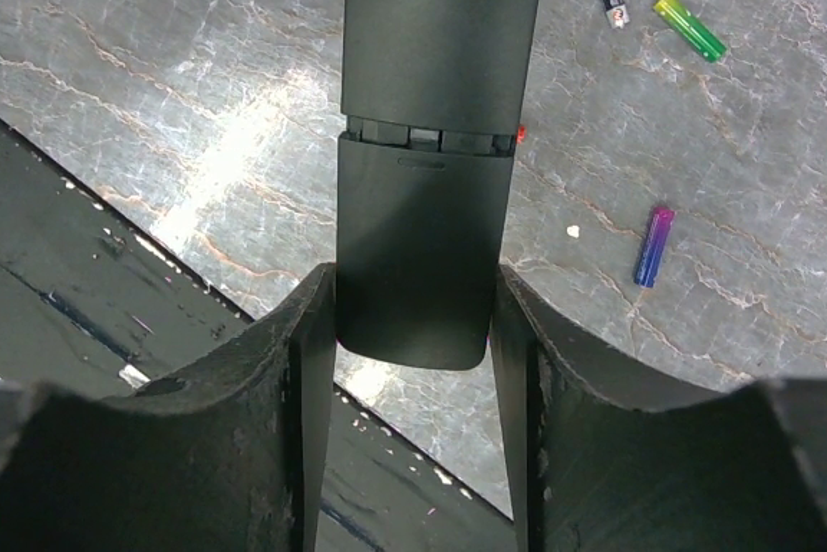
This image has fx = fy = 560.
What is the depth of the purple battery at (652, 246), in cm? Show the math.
Real size ≈ 4.4 cm
Edges: (641, 287), (665, 206)
Size in pixels = √((665 - 641)² + (287 - 206)²) = 84 px
Distance from the camera = focal length · real size / size in pixels = 560 · 4.4 / 84 = 29.3 cm
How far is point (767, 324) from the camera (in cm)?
30.9
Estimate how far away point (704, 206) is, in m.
0.30
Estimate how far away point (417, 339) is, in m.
0.14
